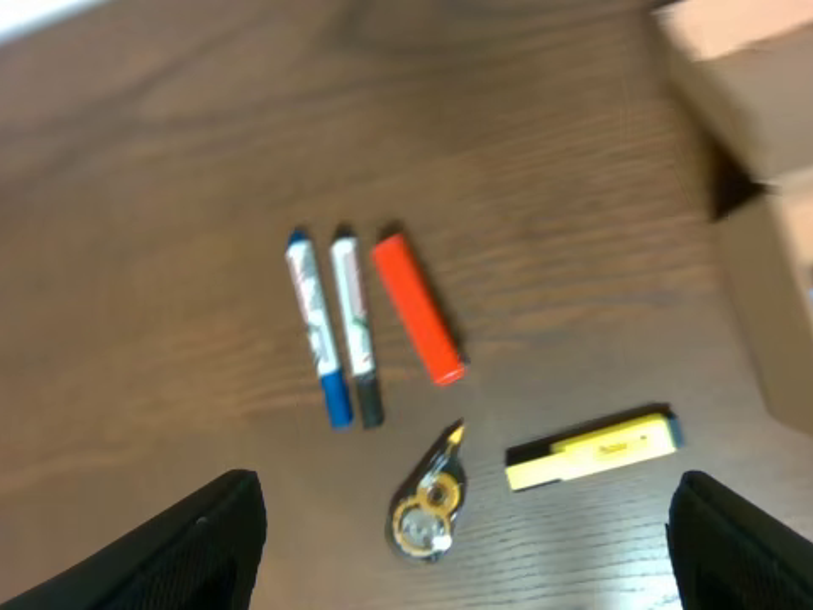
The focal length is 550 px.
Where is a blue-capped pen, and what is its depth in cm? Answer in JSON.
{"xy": [300, 251], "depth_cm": 38.7}
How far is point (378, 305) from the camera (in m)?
0.39
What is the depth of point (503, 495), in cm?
37.9
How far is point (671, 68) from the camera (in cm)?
36.7
